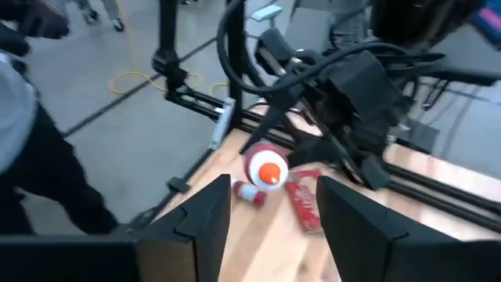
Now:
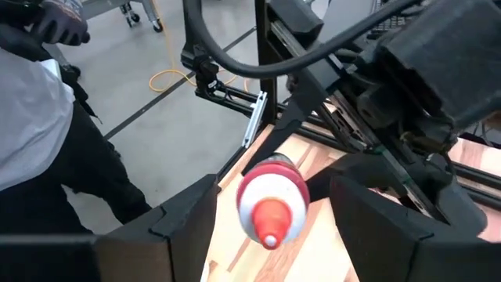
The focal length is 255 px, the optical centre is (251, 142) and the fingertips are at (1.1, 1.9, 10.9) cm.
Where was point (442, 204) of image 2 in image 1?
[364, 170]
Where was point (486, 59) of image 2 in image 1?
[377, 87]
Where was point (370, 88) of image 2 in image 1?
[324, 97]
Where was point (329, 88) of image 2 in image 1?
[299, 96]
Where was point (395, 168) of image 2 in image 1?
[339, 148]
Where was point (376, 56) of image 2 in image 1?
[326, 81]
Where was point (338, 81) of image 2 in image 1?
[304, 91]
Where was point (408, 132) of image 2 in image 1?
[347, 126]
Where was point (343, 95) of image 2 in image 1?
[307, 100]
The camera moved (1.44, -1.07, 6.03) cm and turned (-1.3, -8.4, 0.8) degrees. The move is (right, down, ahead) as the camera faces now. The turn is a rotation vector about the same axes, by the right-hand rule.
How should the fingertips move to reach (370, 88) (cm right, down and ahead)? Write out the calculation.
Same point in image 1: (324, 97)
Lens distortion: small
With the camera's turn undone = (324, 97) rotated by (1.3, 8.4, -0.8) degrees = (366, 87)
Parallax in x = 366 - 370 = -4 px, too small to triangulate
Estimated depth ~ 14.1 cm
Right of the camera = (x - centre x) * depth / focal length = (370 - 251) * 14.1 / 255 = 6.6 cm
Down from the camera = (y - centre y) * depth / focal length = (88 - 142) * 14.1 / 255 = -3.0 cm
From the fingertips = (right, down, depth) - fingertips = (6.6, -3.0, 14.1) - (1.1, 1.9, 10.9) = (5.5, -4.9, 3.2) cm
Between the fingers? no
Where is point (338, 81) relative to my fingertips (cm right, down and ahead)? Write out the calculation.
Same point in image 1: (304, 91)
Lens distortion: small
With the camera's turn undone = (304, 91) rotated by (1.3, 8.4, -0.8) degrees = (344, 82)
Parallax in x = 344 - 338 = 6 px, too small to triangulate
Estimated depth ~ 15.0 cm
Right of the camera = (x - centre x) * depth / focal length = (338 - 251) * 15.0 / 255 = 5.1 cm
Down from the camera = (y - centre y) * depth / focal length = (81 - 142) * 15.0 / 255 = -3.6 cm
From the fingertips = (right, down, depth) - fingertips = (5.1, -3.6, 15.0) - (1.1, 1.9, 10.9) = (4.0, -5.5, 4.1) cm
Between the fingers? no
